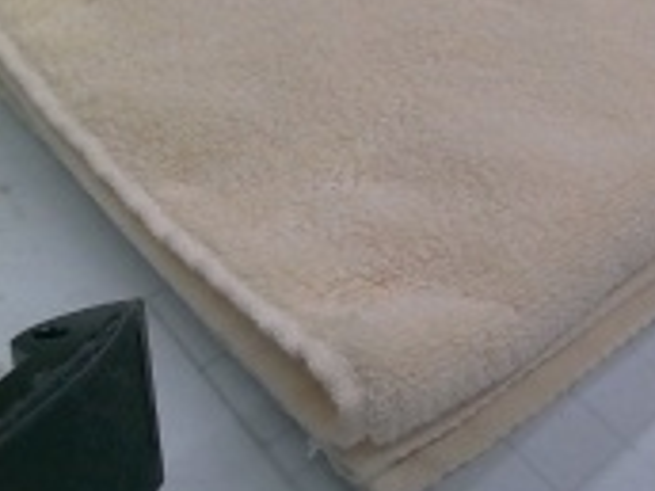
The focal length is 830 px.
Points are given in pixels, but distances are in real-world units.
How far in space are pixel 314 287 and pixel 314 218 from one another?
0.071 feet

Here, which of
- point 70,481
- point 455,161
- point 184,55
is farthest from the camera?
point 184,55

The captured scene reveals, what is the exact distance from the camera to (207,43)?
0.719 ft

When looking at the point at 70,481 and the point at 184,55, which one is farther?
the point at 184,55

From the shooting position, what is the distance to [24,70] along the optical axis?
212mm

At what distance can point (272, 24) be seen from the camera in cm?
22.5

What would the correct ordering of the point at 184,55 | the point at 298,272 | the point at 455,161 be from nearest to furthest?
the point at 298,272, the point at 455,161, the point at 184,55

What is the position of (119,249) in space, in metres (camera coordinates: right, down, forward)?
(-0.048, 0.001, 0.205)

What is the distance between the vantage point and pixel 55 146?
0.670ft

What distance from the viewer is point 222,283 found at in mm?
163

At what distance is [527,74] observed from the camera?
0.690 ft

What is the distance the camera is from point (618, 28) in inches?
8.80

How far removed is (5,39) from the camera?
0.219 metres

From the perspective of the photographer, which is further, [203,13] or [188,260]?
[203,13]

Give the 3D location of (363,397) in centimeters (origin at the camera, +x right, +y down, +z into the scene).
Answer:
(0.6, 2.6, 14.0)

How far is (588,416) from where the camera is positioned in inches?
6.70

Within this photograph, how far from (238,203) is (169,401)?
44 millimetres

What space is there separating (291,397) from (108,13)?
4.96 inches

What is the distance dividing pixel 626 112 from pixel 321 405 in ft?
0.351

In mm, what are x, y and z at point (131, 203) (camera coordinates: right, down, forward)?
(-41, -9, 186)

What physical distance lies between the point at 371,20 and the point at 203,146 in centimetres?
6.3

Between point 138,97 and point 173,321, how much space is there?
0.055 m
